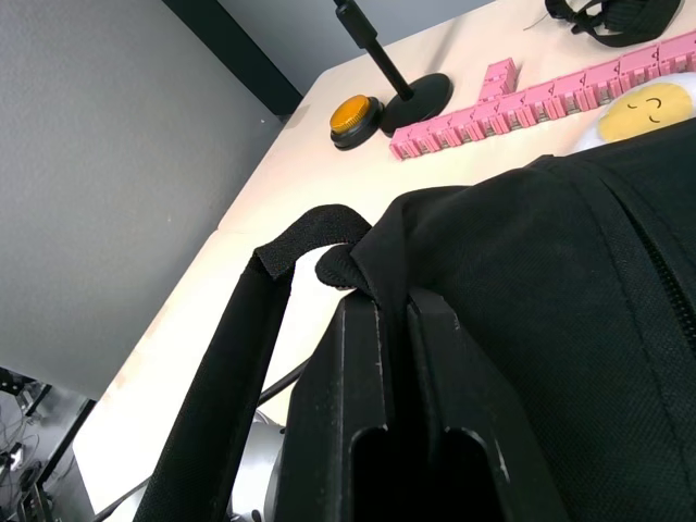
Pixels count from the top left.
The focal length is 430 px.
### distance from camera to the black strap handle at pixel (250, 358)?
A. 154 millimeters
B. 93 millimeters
B.

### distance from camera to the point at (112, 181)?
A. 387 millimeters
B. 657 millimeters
B.

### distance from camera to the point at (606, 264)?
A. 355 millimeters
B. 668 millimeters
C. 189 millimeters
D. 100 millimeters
D.

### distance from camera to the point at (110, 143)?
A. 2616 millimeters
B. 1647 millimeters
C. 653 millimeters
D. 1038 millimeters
C.

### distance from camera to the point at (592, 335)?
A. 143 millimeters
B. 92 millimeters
B.

